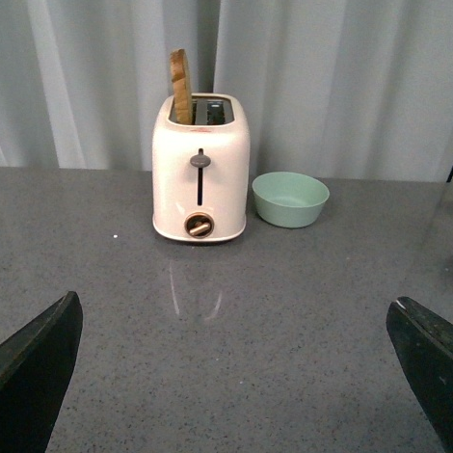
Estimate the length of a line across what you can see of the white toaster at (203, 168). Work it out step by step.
Real span: about 12.2 cm
Endpoints: (152, 168), (248, 168)
Span in the image = 248 - 152 = 96 px
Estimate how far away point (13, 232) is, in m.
0.57
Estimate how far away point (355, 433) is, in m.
0.32
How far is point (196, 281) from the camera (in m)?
0.48
